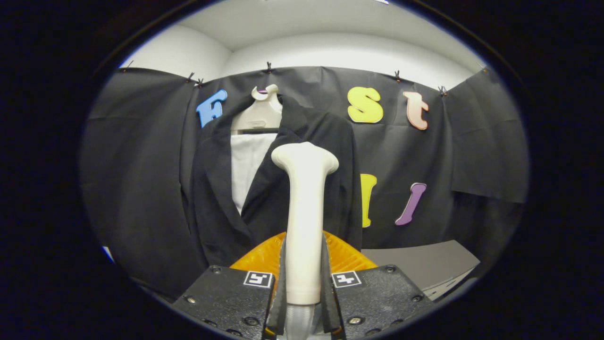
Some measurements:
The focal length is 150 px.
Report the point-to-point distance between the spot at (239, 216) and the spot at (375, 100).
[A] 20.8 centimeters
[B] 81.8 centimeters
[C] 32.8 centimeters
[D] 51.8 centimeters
B
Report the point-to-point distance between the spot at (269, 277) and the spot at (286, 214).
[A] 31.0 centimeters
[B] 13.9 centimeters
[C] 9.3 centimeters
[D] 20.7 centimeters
D
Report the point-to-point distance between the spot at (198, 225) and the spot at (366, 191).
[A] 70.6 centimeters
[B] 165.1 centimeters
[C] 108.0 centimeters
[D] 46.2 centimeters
A
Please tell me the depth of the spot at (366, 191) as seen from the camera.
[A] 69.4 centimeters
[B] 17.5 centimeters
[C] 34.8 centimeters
A
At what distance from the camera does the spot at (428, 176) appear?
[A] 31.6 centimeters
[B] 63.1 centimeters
B
